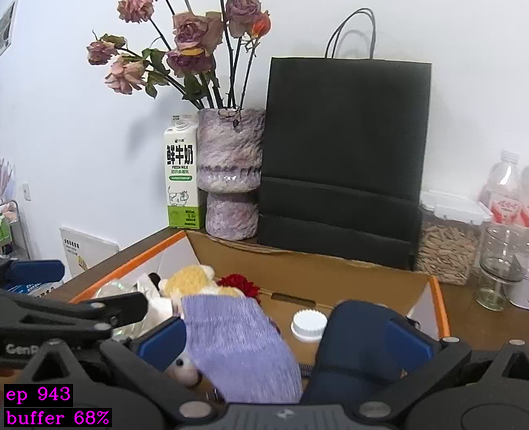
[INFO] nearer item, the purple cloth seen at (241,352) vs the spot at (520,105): The purple cloth seen at (241,352)
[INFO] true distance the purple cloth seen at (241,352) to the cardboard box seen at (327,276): 0.16 metres
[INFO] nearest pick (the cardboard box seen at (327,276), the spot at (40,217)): The cardboard box seen at (327,276)
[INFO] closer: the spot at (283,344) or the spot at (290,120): The spot at (283,344)
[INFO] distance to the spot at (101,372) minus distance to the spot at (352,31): -0.41 metres
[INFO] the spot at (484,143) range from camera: 0.43 metres
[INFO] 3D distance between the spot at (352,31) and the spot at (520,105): 0.34 metres
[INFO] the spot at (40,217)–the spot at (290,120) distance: 1.38 metres
